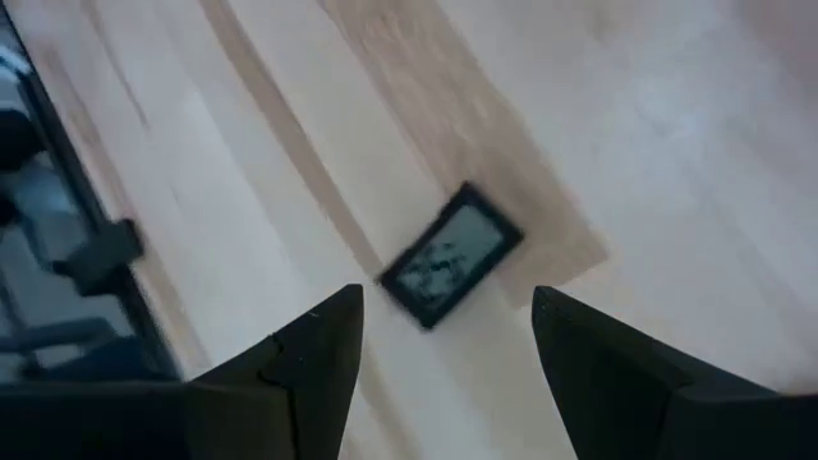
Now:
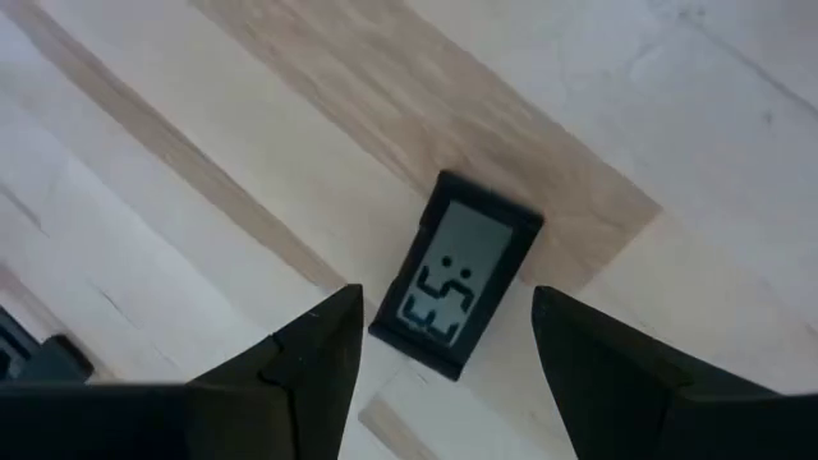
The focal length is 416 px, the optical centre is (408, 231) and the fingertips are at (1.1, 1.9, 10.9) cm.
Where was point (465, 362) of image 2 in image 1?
[436, 322]
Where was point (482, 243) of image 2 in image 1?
[477, 240]
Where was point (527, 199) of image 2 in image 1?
[517, 221]
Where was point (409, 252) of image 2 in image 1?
[424, 231]
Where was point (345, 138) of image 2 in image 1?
[403, 138]
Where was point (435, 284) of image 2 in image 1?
[434, 260]
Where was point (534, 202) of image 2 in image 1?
[520, 222]
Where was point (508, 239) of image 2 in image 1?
[496, 243]
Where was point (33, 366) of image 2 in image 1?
[100, 236]
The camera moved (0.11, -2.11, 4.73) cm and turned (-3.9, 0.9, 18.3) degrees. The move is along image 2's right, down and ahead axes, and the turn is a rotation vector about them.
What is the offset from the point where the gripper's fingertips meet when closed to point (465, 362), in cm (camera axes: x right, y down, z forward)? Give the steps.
Same point in image 1: (436, 322)
Lens distortion: small
With the camera's turn undone = (436, 322) rotated by (3.9, -0.9, -18.3) degrees = (452, 281)
Disparity in y = 281 - 362 = -81 px
Pixels from centre = 281 - 231 = 50 px
Depth = (focal length × move down - pixels from centre × move ahead) / disparity = (416 × (-2.11) - 50 × 4.73) / (-81) = (-877.76 - 236.5) / (-81) = -1114.26 / (-81) = 13.8 cm
Right of the camera = (x - centre x) × depth / focal length = (465 - 408) × 13.8 / 416 = 1.9 cm
Down from the camera = (y - centre y) × depth / focal length = (362 - 231) × 13.8 / 416 = 4.3 cm
From the fingertips = (right, down, depth) - fingertips = (1.9, 4.3, 13.8) - (1.1, 1.9, 10.9) = (0.8, 2.4, 2.9) cm
Between the fingers? no
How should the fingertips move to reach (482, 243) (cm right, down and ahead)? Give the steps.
Same point in image 1: (477, 240)
Lens distortion: small
With the camera's turn undone = (477, 240) rotated by (3.9, -0.9, -18.3) degrees = (465, 191)
Disparity in y = 191 - 243 = -52 px
Pixels from centre = 191 - 231 = -40 px
Depth = (focal length × move down - pixels from centre × move ahead) / disparity = (416 × (-2.11) - (-40) × 4.73) / (-52) = (-877.76 - (-189.2)) / (-52) = -688.56 / (-52) = 13.2 cm
Right of the camera = (x - centre x) × depth / focal length = (482 - 408) × 13.2 / 416 = 2.3 cm
Down from the camera = (y - centre y) × depth / focal length = (243 - 231) × 13.2 / 416 = 0.4 cm
From the fingertips = (right, down, depth) - fingertips = (2.3, 0.4, 13.2) - (1.1, 1.9, 10.9) = (1.2, -1.5, 2.3) cm
Between the fingers? no
